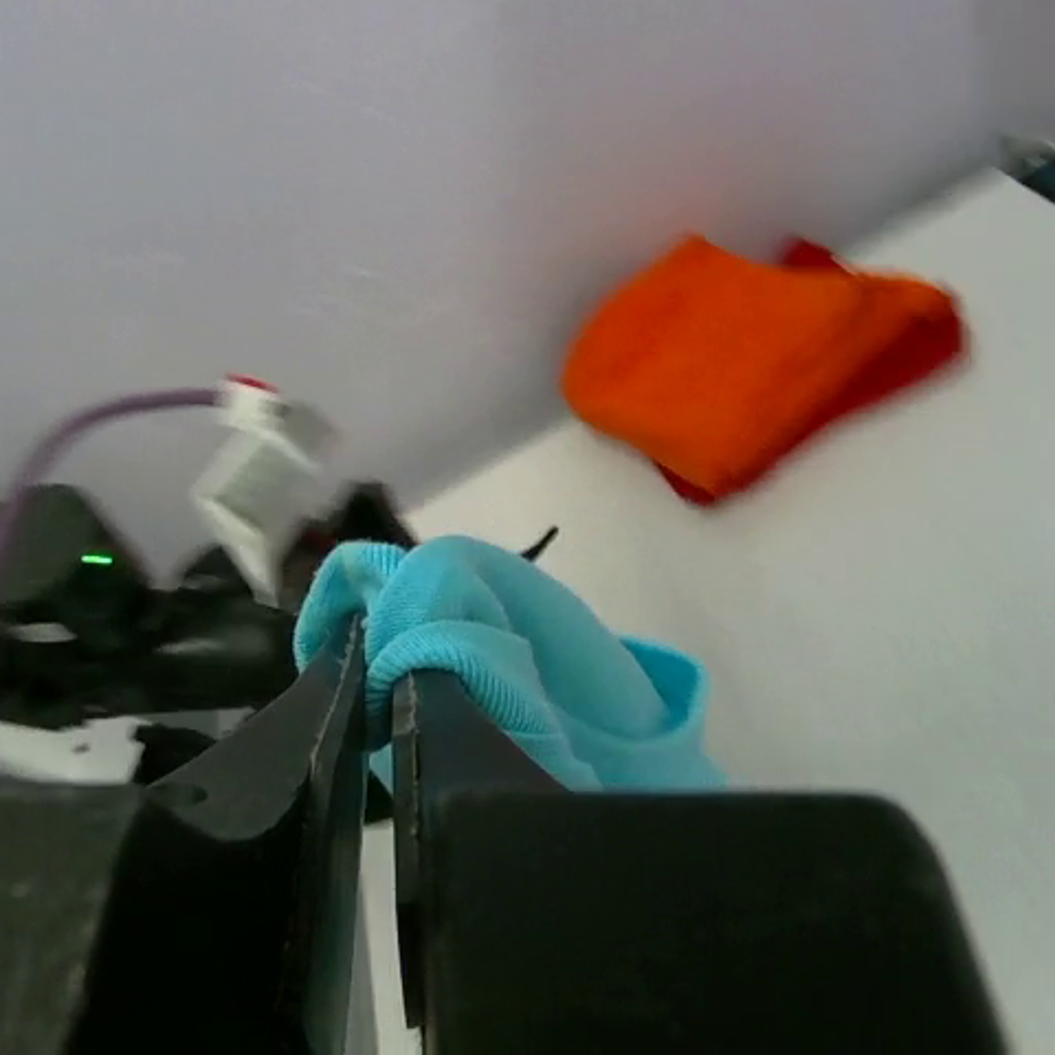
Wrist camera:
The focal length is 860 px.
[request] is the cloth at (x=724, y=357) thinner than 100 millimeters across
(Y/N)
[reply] N
